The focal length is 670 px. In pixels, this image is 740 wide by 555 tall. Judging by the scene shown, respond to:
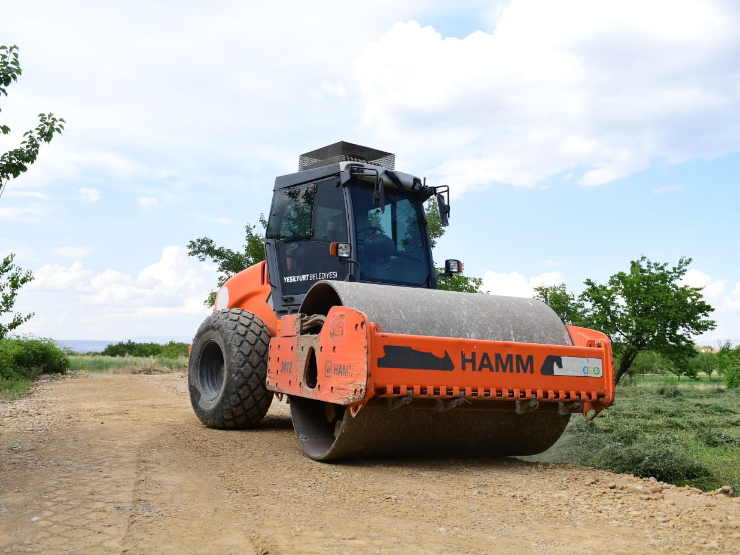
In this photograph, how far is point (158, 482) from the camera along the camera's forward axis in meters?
4.92

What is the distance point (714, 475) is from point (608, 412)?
5.60 metres

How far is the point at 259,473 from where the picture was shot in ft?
17.6

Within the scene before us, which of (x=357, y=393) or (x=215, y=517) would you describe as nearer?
(x=215, y=517)

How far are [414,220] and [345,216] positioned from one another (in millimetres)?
893

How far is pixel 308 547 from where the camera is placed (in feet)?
11.4

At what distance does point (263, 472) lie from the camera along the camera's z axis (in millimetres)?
5414

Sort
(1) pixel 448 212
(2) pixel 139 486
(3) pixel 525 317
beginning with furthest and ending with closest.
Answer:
(1) pixel 448 212
(3) pixel 525 317
(2) pixel 139 486

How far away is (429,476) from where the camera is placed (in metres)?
5.10

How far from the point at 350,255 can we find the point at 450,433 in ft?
6.71

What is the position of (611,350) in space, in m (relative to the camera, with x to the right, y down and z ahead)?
(1.97, 0.60, 5.48)

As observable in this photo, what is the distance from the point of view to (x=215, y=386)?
842 centimetres

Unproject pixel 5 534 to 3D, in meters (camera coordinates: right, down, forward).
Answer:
(-2.00, 1.41, 3.63)

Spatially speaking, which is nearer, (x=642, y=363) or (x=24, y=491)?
(x=24, y=491)

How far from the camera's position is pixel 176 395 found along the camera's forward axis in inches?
553

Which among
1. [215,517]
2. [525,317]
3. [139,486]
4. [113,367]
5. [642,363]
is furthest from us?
[642,363]

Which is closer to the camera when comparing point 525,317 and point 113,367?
point 525,317

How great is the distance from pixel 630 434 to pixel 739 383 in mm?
29970

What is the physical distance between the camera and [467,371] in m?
4.98

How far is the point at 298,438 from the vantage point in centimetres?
626

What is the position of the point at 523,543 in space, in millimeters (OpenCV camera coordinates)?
(819, 1417, 3571)

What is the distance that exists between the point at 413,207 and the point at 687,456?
3.64m

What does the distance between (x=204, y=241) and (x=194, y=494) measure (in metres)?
22.5
